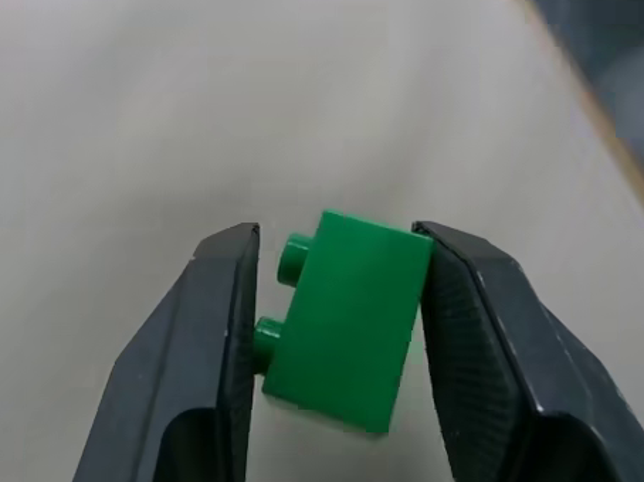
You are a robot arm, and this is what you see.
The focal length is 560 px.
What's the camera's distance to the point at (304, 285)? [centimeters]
Close to 8.6 centimeters.
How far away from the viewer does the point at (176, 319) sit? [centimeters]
6.8 centimeters.
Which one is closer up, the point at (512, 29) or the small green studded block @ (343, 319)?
The small green studded block @ (343, 319), it seems.
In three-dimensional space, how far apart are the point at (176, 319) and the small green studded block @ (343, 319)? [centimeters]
Around 2.6 centimeters.
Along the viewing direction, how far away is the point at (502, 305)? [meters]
Its depth is about 0.071 meters.
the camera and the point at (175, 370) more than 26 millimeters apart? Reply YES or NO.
YES
